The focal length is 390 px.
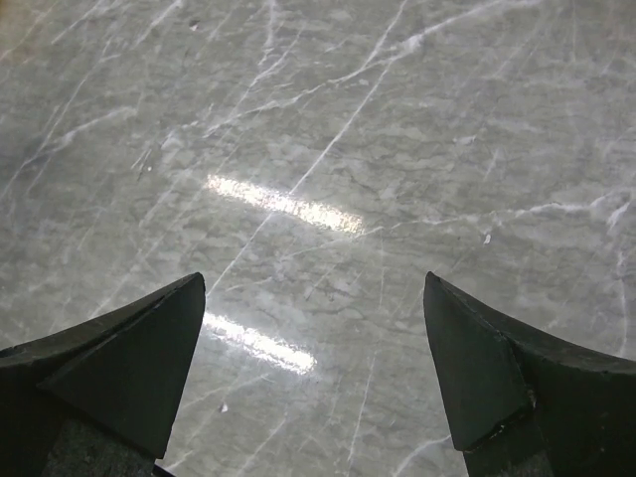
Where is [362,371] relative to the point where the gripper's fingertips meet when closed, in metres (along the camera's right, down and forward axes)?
(0.035, 0.090, 0.165)

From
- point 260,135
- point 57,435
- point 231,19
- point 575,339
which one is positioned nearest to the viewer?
point 57,435

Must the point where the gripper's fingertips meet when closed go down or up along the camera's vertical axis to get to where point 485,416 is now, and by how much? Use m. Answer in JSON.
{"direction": "down", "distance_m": 0.024}

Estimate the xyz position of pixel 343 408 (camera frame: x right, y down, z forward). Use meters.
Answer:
(0.014, 0.139, 0.313)

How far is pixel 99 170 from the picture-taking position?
1.361 feet

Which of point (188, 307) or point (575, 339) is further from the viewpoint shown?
point (575, 339)

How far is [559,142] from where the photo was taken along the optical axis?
0.302 m

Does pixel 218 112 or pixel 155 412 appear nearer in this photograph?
pixel 155 412

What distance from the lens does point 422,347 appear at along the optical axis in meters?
0.305

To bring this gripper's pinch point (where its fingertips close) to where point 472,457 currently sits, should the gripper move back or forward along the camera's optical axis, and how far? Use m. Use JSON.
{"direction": "back", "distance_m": 0.049}

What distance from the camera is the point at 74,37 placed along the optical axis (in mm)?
456

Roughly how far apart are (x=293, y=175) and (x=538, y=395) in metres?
0.306

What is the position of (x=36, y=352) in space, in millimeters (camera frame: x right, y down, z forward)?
(-58, 23, 78)

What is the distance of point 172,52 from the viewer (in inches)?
16.30

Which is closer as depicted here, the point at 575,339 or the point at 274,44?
the point at 575,339

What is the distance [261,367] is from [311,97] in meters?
0.247

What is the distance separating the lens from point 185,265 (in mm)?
370

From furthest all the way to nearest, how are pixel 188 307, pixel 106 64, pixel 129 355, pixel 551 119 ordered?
pixel 106 64, pixel 551 119, pixel 188 307, pixel 129 355

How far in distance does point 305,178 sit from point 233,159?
0.253 ft

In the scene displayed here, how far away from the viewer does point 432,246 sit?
31.4 centimetres

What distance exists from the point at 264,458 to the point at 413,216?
9.33 inches

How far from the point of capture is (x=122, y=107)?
0.420 metres

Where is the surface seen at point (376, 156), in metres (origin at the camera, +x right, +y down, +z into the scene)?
(0.044, -0.069, 0.338)

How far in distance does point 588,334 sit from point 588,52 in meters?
0.220

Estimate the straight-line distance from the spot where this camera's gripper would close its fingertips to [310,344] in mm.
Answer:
193

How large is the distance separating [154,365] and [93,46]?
0.477 m

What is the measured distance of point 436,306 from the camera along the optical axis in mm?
132
